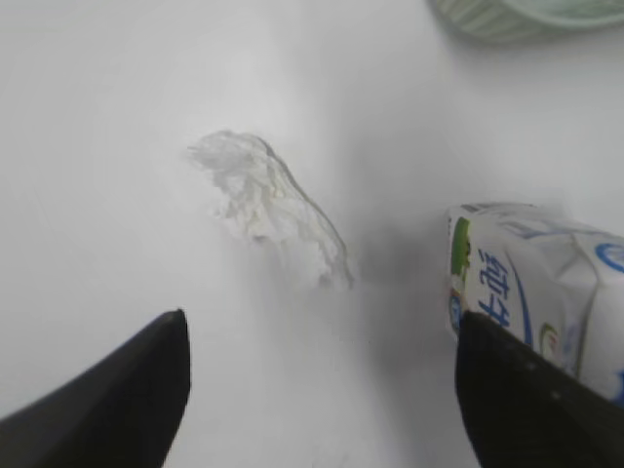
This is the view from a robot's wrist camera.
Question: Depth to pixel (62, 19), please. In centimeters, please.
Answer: It's roughly 22.3 centimeters from the lens.

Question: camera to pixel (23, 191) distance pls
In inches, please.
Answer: The camera is 9.4 inches from pixel (23, 191).

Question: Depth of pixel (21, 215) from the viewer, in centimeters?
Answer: Approximately 24.3 centimeters.

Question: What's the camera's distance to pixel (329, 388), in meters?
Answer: 0.253 meters from the camera.

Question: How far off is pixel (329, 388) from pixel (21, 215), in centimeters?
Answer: Around 17.9 centimeters.

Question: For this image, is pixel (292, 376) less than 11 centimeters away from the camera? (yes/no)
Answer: No.

